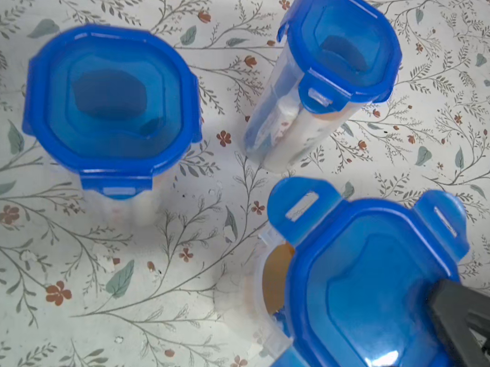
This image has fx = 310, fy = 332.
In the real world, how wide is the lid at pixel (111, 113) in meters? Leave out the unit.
0.087
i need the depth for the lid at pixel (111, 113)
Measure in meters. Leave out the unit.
0.164
